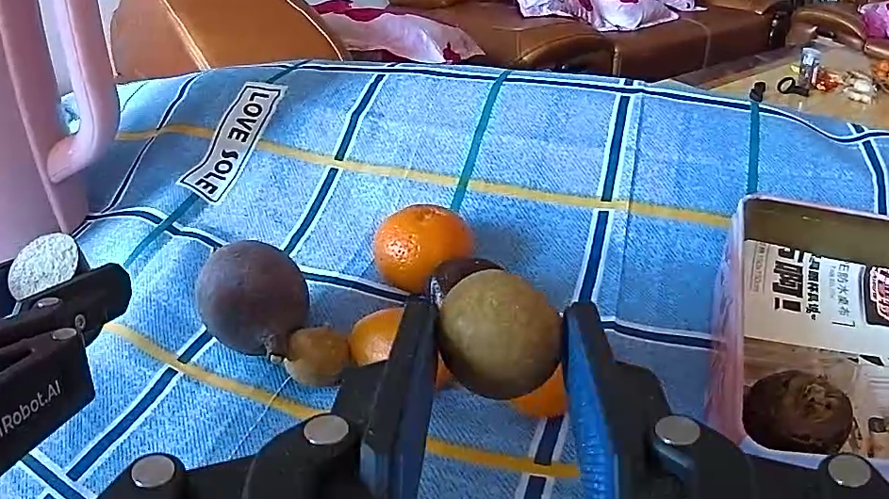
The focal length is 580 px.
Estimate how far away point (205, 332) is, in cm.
23.5
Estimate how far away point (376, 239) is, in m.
0.269
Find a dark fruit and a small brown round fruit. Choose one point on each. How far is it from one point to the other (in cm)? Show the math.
Dark fruit: at (249, 287), depth: about 20.7 cm
Small brown round fruit: at (500, 329), depth: about 11.0 cm
Difference across the image: about 9.7 cm
Depth difference = 20.7 - 11.0 = 9.7 cm
Straight-line distance = sqrt(difference across the image^2 + depth difference^2) = sqrt(9.7^2 + 9.7^2) = 13.7 cm
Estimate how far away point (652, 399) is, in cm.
8.6
